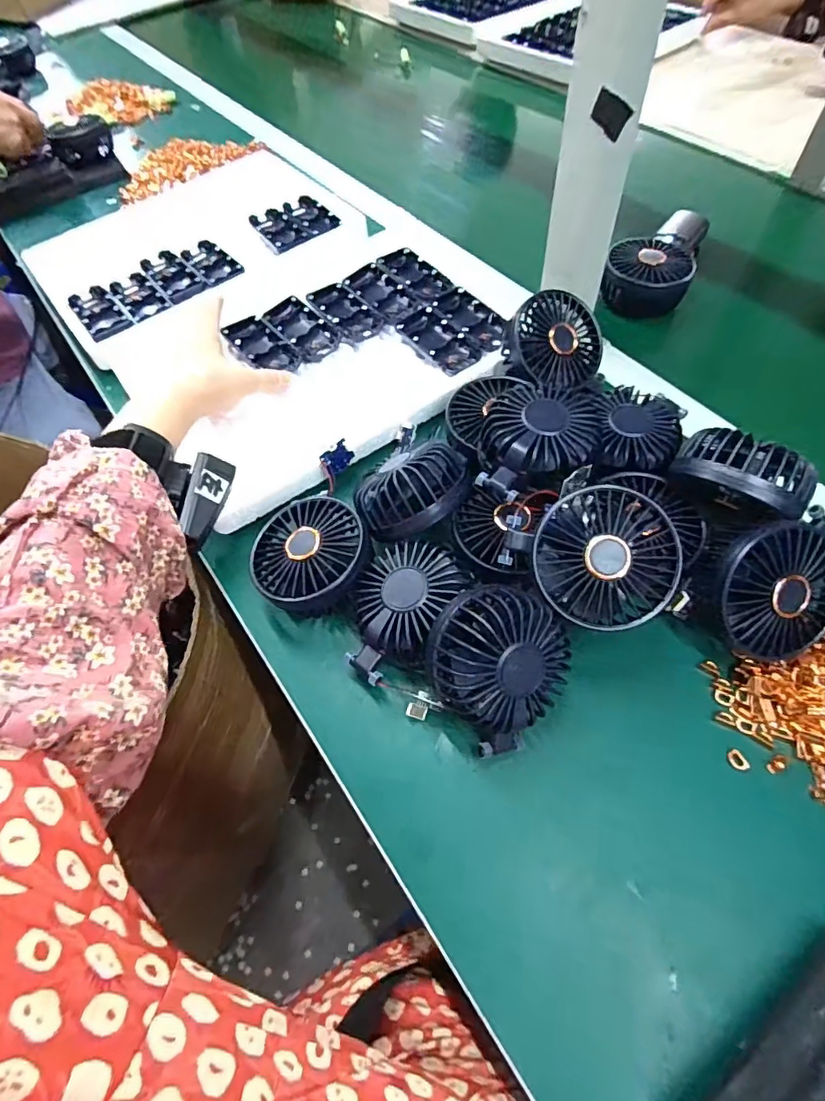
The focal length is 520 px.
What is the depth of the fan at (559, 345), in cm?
44.4
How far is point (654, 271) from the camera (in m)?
0.511
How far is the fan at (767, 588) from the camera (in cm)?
33.7
